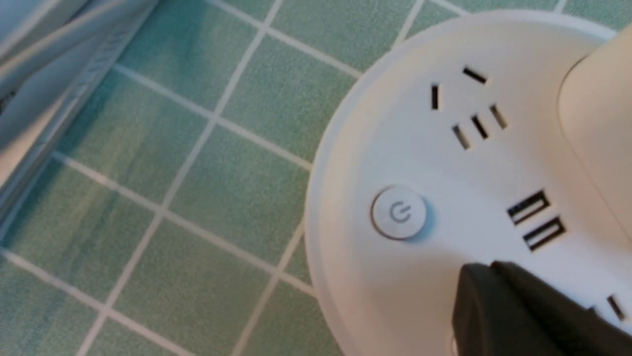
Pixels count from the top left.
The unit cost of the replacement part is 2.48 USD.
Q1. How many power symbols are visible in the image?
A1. One

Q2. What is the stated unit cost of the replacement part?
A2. The stated unit cost of the replacement part is 2.48 USD.

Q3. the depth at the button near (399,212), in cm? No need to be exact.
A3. The button near (399,212) has a depth from the camera of 13 cm.

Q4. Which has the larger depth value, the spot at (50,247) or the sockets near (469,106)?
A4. Looking at the spot at (50,247) and the sockets near (469,106), the one further back is the spot at (50,247).

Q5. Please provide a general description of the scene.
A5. A white, rounded board with several dark slots and a button rests on a green surface marked with a grid of pale lines. A dark object intrudes at the bottom edge, and a pale structure with a cable-like strip appears in the upper left corner.

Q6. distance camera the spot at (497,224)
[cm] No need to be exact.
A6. The distance from the camera to the spot at (497,224) is 13 cm.

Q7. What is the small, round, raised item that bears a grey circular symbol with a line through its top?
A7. A power button

